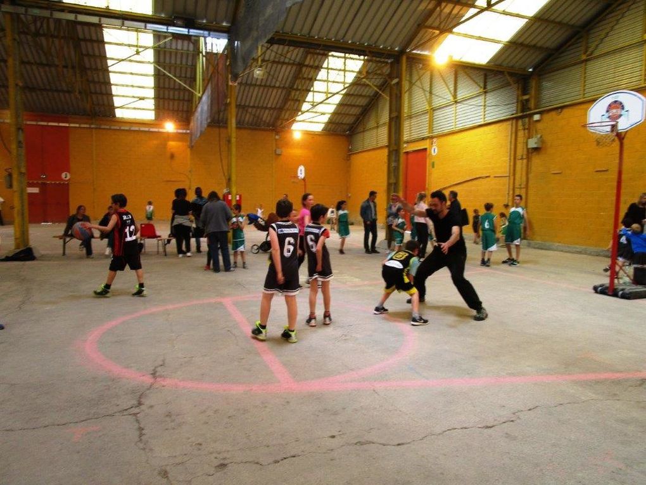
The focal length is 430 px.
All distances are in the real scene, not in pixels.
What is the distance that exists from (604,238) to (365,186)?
620 inches

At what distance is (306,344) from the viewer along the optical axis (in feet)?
15.9

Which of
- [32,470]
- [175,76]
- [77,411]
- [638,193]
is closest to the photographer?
[32,470]

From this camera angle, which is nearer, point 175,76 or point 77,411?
point 77,411

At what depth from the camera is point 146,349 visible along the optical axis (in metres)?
4.64

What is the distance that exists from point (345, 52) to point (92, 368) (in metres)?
12.2

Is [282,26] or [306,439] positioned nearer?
[306,439]

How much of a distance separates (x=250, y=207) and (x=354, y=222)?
6988mm

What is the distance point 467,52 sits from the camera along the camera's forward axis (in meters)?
16.0

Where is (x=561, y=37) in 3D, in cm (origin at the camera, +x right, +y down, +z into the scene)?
(804, -692, 1437)

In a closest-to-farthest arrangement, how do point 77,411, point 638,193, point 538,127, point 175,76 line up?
point 77,411 → point 638,193 → point 538,127 → point 175,76

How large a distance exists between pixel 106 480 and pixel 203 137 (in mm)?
25146

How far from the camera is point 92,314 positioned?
6.11 m

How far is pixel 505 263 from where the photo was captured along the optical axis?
11328 millimetres

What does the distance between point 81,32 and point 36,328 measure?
17970mm

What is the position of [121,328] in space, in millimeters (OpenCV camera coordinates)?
(-2569, 1092, 5441)

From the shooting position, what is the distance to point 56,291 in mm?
7531

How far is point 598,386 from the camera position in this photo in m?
3.79

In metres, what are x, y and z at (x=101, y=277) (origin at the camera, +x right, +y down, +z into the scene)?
(-4.69, 0.74, 9.03)

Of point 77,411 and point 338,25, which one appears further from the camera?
point 338,25

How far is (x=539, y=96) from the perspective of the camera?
15.5m

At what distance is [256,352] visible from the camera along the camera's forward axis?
4570mm

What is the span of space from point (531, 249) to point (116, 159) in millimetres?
21818
